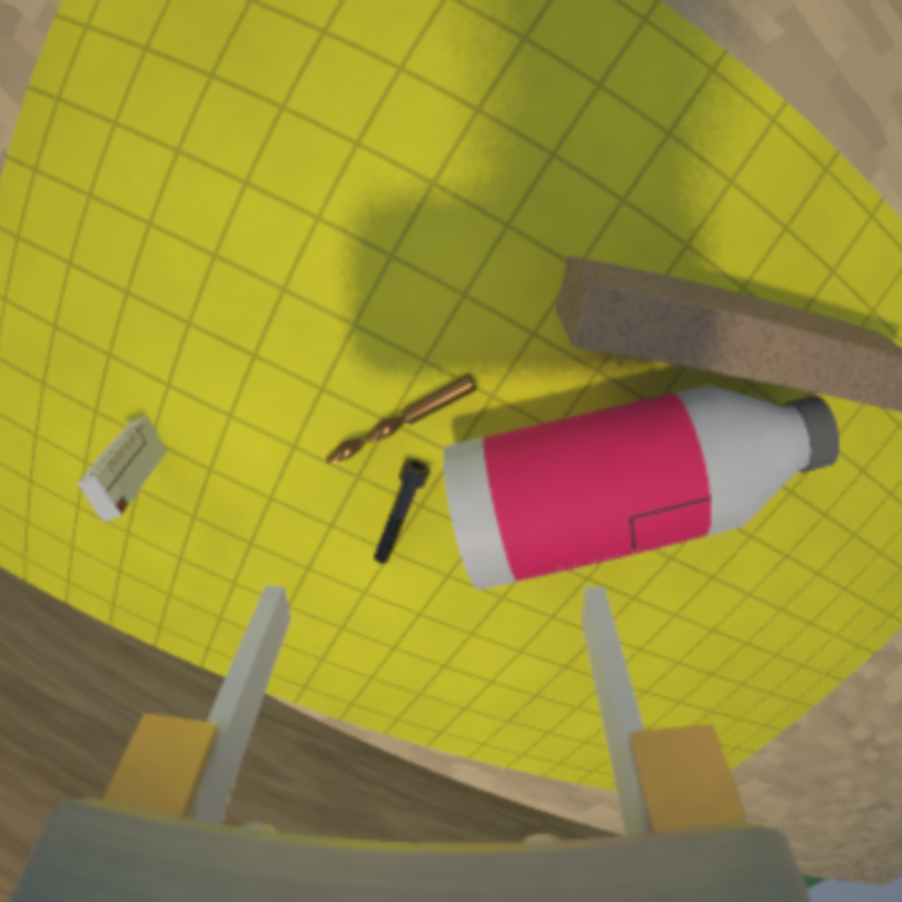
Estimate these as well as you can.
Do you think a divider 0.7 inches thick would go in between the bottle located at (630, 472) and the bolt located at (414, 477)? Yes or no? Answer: no
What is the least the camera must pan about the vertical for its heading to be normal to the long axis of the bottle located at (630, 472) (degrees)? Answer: 16
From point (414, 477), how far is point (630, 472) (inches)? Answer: 3.5
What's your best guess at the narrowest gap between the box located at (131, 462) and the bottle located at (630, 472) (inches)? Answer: 5.0
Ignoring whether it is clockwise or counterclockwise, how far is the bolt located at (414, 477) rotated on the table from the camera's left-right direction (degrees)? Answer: 70
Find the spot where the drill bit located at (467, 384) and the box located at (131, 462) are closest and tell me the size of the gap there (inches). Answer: 3.0
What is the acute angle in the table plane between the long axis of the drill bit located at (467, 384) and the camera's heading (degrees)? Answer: 59
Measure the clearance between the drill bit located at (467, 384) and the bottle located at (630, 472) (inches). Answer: 0.6
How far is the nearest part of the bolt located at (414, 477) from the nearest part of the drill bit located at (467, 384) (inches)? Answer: 0.5
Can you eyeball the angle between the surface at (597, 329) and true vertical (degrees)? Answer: 90
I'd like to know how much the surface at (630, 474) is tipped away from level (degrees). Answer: 39
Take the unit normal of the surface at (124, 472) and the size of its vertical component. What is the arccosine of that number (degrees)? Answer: 90
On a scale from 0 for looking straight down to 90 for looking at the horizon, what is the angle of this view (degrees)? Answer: 30
